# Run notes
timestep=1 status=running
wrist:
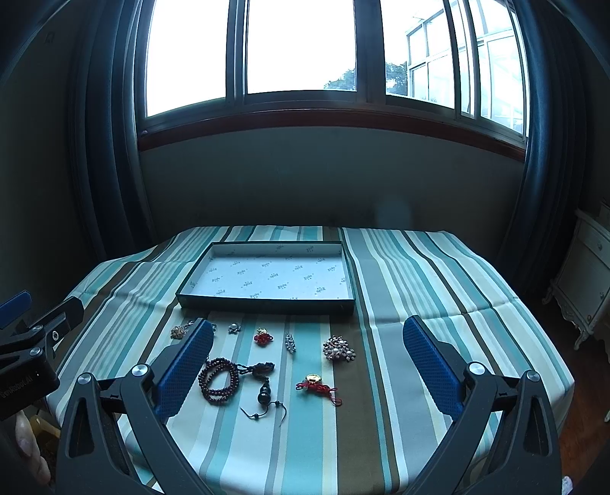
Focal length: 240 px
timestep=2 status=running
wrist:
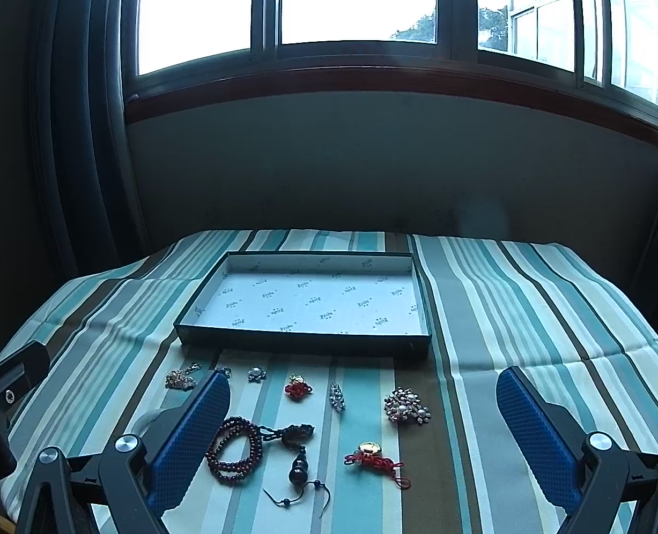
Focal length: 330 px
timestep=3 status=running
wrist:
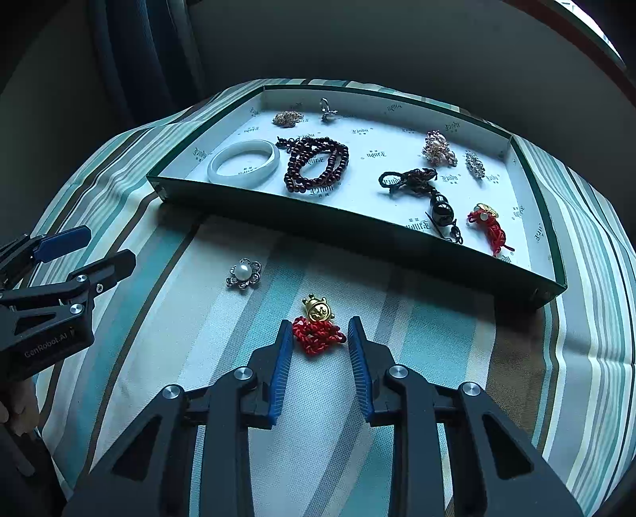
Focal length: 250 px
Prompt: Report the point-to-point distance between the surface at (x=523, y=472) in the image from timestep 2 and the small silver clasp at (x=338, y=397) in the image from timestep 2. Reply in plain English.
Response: A straight line from the surface at (x=523, y=472) in the image from timestep 2 to the small silver clasp at (x=338, y=397) in the image from timestep 2 would be 20.5 centimetres long.

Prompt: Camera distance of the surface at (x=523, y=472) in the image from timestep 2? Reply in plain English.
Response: The photo places the surface at (x=523, y=472) in the image from timestep 2 at a depth of 22.1 centimetres.

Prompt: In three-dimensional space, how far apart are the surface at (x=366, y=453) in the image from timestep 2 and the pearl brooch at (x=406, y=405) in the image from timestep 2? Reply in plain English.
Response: The direct distance between the surface at (x=366, y=453) in the image from timestep 2 and the pearl brooch at (x=406, y=405) in the image from timestep 2 works out to 6.7 centimetres.

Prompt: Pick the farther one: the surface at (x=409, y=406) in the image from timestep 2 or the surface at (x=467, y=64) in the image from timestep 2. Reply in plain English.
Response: Seen from the camera, of the surface at (x=409, y=406) in the image from timestep 2 and the surface at (x=467, y=64) in the image from timestep 2 the further one is the surface at (x=467, y=64) in the image from timestep 2.

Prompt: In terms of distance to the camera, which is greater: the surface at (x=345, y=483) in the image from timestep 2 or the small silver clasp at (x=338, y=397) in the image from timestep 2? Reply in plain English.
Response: Between the small silver clasp at (x=338, y=397) in the image from timestep 2 and the surface at (x=345, y=483) in the image from timestep 2, the one that lies farther from the camera is the small silver clasp at (x=338, y=397) in the image from timestep 2.

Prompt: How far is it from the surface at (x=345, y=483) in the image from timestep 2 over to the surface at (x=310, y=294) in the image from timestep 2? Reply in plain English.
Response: Measured point to point, the surface at (x=345, y=483) in the image from timestep 2 and the surface at (x=310, y=294) in the image from timestep 2 are 30.6 centimetres apart.

